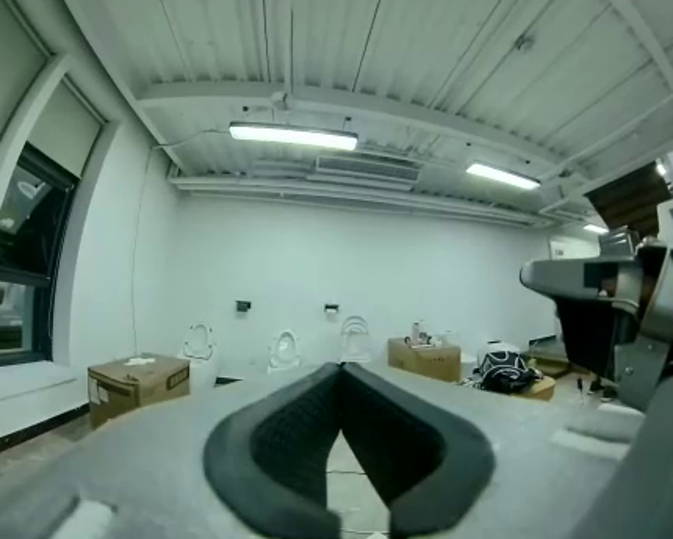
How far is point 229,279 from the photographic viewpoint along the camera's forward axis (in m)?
2.968

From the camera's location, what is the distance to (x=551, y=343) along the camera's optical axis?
11.559 feet

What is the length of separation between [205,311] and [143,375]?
5.284ft

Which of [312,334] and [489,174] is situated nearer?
[489,174]

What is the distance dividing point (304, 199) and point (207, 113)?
165.6 cm

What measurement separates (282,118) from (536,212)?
4486 mm

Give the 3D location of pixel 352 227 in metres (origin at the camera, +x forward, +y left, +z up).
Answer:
(3.303, -0.232, 0.588)

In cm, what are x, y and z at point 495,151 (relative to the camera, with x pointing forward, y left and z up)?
(231.2, -191.7, 139.3)

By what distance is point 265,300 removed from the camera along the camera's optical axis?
3.011 meters

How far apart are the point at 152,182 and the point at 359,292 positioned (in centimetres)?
293.4

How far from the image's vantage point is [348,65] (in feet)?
4.785

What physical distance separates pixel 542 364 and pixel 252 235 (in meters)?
4.797

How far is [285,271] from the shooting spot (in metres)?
3.093

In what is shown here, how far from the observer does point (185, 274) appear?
287.8 centimetres

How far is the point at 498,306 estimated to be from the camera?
353.1cm

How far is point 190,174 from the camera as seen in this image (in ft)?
9.136

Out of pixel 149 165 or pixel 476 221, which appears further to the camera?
pixel 476 221

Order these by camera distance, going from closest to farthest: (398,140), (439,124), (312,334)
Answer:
(439,124) → (398,140) → (312,334)

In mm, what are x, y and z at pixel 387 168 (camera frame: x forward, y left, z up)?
(2604, -602, 1190)

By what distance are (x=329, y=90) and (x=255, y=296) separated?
2493 millimetres

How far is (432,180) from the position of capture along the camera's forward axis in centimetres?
318.7

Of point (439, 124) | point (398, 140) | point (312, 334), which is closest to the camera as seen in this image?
point (439, 124)
